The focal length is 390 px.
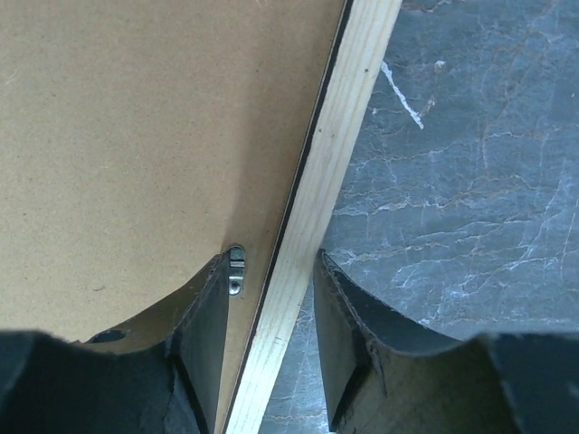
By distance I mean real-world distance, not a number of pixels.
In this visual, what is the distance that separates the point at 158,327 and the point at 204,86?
8.1cm

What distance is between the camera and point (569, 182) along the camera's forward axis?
174 millimetres

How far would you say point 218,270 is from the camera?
0.397 ft

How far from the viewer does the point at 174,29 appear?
4.70 inches

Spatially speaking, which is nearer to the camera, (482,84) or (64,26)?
(64,26)

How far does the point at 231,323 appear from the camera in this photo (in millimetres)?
161

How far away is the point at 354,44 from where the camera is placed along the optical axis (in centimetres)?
12.7

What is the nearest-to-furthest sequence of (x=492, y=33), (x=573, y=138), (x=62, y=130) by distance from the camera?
(x=62, y=130)
(x=492, y=33)
(x=573, y=138)

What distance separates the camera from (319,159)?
0.455 ft

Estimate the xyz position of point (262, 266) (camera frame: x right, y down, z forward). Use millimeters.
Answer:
(-11, 19, 154)

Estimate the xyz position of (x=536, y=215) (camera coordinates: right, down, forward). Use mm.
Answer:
(110, -1, 178)

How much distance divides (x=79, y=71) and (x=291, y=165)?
0.07 metres

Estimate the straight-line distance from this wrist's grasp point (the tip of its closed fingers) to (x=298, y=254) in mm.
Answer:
11

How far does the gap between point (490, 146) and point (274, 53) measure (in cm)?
9.7

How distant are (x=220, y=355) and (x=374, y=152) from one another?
9.5cm

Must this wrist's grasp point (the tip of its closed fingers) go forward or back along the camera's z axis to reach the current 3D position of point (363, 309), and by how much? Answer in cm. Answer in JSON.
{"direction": "back", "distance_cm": 5.9}

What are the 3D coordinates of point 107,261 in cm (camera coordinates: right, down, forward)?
(-6.8, 1.7, 14.3)

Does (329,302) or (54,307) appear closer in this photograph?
(329,302)

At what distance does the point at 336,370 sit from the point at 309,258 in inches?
2.53

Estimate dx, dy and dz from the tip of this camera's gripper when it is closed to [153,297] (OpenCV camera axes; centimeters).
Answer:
(-4.6, 1.4, 0.2)

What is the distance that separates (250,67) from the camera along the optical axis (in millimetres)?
127

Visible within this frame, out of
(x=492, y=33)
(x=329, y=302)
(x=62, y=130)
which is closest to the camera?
(x=329, y=302)

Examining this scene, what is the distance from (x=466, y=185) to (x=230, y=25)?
0.374 ft

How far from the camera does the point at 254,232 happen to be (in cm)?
14.8

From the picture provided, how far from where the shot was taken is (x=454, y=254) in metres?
0.18

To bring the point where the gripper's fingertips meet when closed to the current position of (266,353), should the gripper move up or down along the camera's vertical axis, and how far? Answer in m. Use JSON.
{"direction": "down", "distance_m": 0.041}

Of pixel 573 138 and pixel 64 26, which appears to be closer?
pixel 64 26
